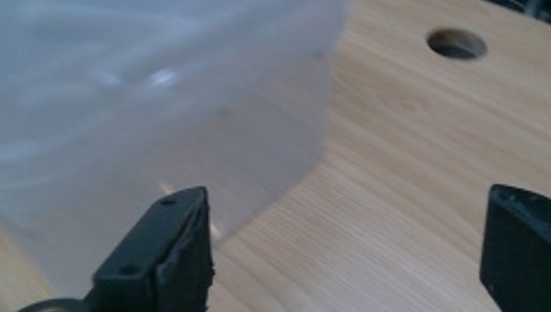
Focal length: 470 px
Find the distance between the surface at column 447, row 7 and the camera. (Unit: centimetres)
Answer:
42.0 centimetres
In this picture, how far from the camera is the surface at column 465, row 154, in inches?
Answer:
11.5 inches
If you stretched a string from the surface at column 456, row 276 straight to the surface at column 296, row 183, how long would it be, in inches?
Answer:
4.1 inches
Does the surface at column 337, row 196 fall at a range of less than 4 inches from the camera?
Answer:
no
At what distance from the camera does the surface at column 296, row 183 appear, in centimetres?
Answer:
27.9 centimetres
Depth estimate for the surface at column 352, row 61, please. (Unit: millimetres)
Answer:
364 millimetres
